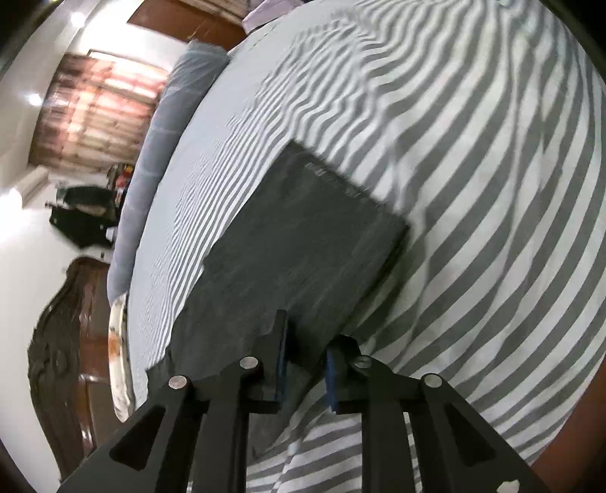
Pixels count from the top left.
Who's closer to the camera, the spot at [234, 370] or the spot at [191, 333]?
spot at [234, 370]
How far away does the spot at [282, 331] sit from the point where this was shot? Give it in meters.
0.108
how far apart the spot at [191, 333] and the spot at [208, 321]
Give it in meters.
0.050
Please identify which of the spot at [306, 160] and the spot at [174, 145] is nearest the camera.
spot at [306, 160]
I want to know how far the spot at [208, 321] is from the camera. Give it in meters.
0.209
Depth of the spot at [228, 299] from the viewer? Give it in meters.
0.192
Calculate the distance from the spot at [282, 331] to the spot at [234, 370]. Give it in meters.
0.036
